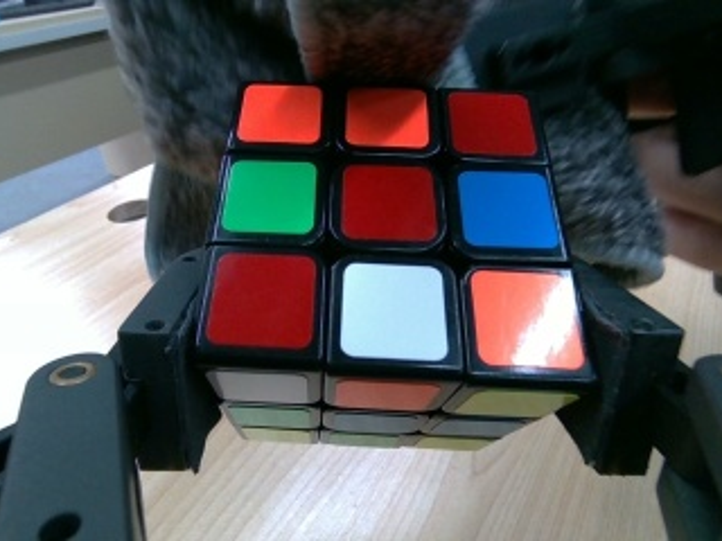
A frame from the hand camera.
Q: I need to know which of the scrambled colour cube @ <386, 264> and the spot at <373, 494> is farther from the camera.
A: The spot at <373, 494>
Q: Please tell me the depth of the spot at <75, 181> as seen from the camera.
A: 1946 millimeters
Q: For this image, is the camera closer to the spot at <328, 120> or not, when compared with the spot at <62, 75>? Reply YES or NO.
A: YES
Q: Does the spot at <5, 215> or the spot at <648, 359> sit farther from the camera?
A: The spot at <5, 215>
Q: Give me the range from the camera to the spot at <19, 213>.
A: 1778 millimeters
